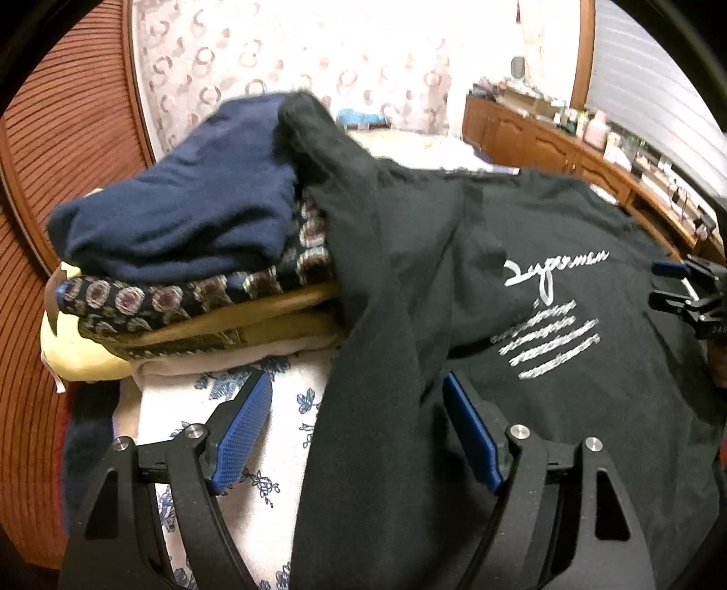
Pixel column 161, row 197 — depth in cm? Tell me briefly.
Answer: Estimated at 13.1 centimetres.
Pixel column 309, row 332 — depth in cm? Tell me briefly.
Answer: Around 13.6 centimetres.
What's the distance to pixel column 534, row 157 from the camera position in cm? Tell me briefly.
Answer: Looks like 121.4 centimetres.
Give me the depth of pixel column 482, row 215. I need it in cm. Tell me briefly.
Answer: 21.8 centimetres or so.
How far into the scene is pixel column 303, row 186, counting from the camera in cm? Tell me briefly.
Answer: Looks like 14.0 centimetres.
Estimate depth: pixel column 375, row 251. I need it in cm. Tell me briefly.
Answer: Close to 11.1 centimetres.
